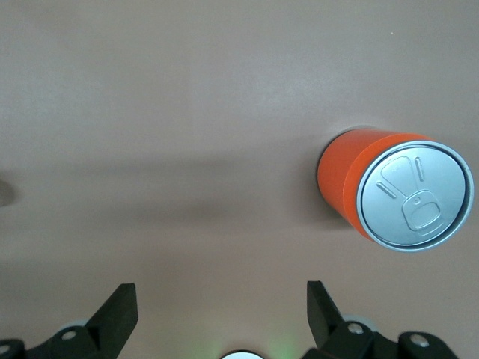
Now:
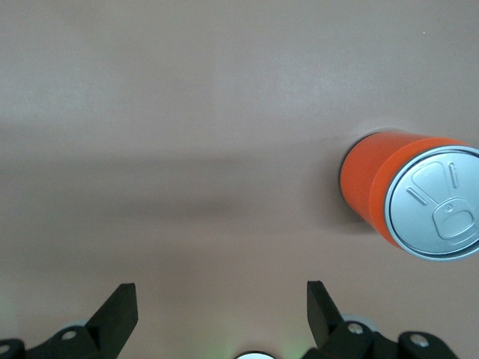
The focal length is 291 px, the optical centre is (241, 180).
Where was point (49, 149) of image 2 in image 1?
[24, 154]
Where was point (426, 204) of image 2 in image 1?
[395, 197]
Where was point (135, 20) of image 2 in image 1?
[109, 23]
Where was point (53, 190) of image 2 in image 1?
[30, 196]
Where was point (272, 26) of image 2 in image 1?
[246, 28]
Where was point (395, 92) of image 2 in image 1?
[367, 90]
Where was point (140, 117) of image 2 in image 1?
[117, 120]
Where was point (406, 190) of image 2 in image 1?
[376, 184]
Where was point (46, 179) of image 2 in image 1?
[22, 184]
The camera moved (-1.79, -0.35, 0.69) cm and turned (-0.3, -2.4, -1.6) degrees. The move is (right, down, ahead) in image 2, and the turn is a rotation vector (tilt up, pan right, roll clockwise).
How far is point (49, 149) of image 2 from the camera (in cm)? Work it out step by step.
In image 1: (24, 154)
Lens distortion: small
Corrected for the turn = (24, 154) rotated by (0.3, 2.4, 1.6) degrees = (43, 148)
Shift in x = 43 - 49 = -6 px, too small to triangulate
Estimated depth: about 62.6 cm
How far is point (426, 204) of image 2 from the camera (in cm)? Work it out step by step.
In image 1: (395, 197)
Lens distortion: small
Corrected for the turn = (395, 197) rotated by (0.3, 2.4, 1.6) degrees = (410, 200)
Shift in x = 410 - 426 = -16 px
Pixels from centre = 410 - 241 = 169 px
Depth = (focal length * move right - pixels from centre * move ahead) / shift = (291 * (-1.79) - 169 * 0.69) / (-16) = (-520.89 - 116.61) / (-16) = -637.5 / (-16) = 39.8 cm
